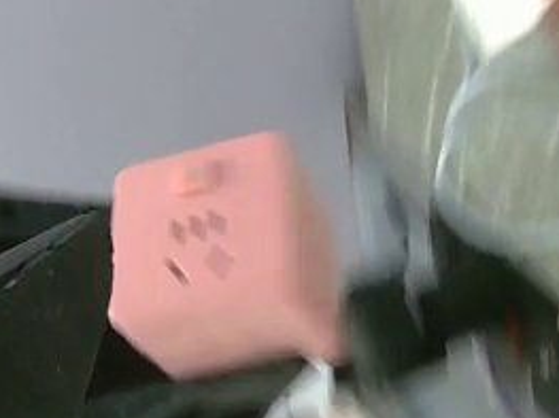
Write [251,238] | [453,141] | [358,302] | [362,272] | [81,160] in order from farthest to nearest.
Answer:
1. [362,272]
2. [81,160]
3. [453,141]
4. [358,302]
5. [251,238]

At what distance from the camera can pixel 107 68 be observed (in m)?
0.778

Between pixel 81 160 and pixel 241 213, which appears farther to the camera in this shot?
pixel 81 160

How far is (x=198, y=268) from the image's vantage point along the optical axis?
0.261 meters

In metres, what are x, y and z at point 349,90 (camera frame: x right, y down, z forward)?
(0.074, -0.125, 0.868)

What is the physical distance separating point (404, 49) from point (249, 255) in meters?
0.476

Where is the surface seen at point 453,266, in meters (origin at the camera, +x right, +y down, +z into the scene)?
(0.149, 0.049, 0.709)

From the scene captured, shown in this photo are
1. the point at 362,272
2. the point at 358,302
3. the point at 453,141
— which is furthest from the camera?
the point at 362,272

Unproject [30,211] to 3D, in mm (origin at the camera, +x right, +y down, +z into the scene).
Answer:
(-97, 0, 343)

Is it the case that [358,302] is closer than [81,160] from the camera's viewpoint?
Yes

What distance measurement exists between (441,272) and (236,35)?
0.974ft

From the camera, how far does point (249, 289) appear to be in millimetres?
253

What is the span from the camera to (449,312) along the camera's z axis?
64.5cm

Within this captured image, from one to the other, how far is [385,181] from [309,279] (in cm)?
59.4

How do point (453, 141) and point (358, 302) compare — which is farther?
point (453, 141)

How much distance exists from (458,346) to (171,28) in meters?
0.387

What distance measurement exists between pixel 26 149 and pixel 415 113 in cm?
35.8

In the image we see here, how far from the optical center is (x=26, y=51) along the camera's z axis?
2.454 ft

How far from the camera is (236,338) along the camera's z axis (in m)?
0.275

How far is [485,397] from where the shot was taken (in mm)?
782

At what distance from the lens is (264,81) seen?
83.5 cm

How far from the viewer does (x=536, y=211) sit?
1.881 feet

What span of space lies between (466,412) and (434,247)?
19.5cm
